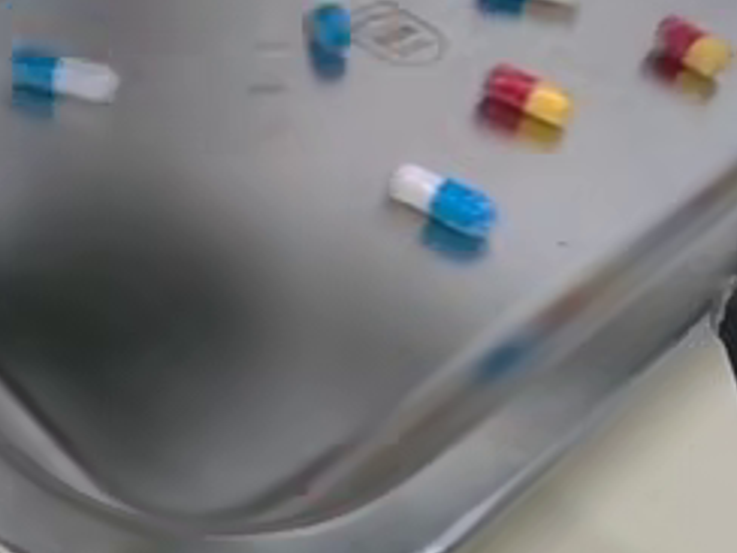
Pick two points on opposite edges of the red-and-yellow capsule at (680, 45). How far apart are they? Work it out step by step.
True size: about 1.6 cm
Edges: (656, 33), (723, 67)
Size in pixels = sqrt((723 - 656)^2 + (67 - 33)^2) = 75 px
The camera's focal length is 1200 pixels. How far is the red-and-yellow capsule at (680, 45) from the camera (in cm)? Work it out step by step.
Depth = focal length * true size / size in pixels = 1200 * 1.6 / 75 = 25.6 cm
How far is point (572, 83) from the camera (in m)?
0.258
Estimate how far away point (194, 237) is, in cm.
21.1
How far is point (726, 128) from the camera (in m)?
0.249
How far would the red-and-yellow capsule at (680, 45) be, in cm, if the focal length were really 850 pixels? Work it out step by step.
Depth = focal length * true size / size in pixels = 850 * 1.6 / 75 = 18.1 cm
